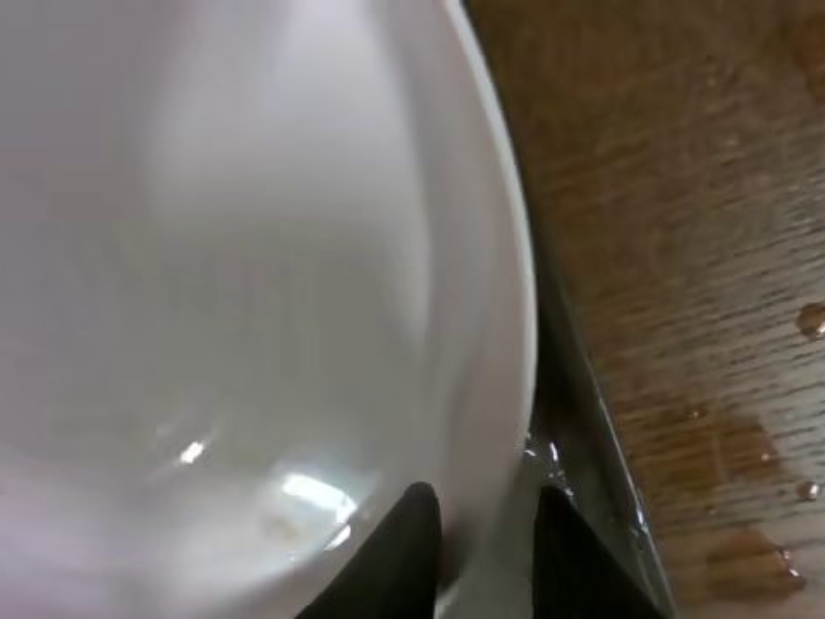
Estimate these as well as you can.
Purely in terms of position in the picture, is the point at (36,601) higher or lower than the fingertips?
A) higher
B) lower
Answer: B
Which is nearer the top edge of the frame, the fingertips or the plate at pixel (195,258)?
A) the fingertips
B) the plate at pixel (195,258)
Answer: B
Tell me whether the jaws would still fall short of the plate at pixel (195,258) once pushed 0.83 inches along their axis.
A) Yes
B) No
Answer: A
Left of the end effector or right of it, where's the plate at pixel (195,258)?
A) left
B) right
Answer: A
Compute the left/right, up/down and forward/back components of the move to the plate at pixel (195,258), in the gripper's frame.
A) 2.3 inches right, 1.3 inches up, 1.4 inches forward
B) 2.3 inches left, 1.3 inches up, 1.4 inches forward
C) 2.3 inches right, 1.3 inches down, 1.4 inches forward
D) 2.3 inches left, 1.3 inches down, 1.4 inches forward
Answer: B
